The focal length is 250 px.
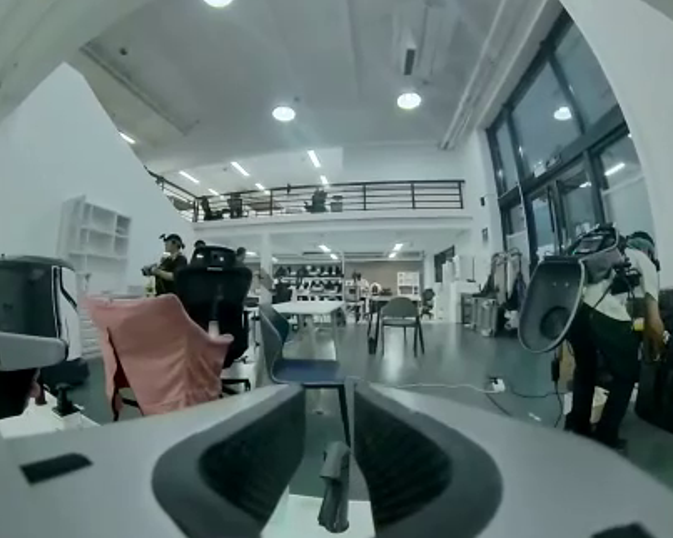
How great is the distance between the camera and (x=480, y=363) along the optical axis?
2572 mm

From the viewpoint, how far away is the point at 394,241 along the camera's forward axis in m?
6.56

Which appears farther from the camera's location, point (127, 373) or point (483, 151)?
point (483, 151)

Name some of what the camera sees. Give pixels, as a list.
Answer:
- person (615, 324)
- faucet (331, 482)

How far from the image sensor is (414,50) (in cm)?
322.3

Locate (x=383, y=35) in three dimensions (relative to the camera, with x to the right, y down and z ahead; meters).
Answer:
(0.932, -4.496, 3.767)

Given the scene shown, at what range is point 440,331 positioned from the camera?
4670mm

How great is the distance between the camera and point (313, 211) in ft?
21.43

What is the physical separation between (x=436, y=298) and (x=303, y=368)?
5593mm

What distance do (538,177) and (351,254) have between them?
15.553 feet

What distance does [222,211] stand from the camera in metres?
6.67

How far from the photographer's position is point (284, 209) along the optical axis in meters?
6.68

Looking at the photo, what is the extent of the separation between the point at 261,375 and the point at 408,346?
2503mm

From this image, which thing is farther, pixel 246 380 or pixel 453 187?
pixel 453 187

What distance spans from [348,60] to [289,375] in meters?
5.94

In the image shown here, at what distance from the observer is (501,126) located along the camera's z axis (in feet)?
14.25

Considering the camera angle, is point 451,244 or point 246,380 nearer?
point 246,380

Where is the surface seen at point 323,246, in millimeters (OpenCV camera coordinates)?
(-372, -629, 6956)
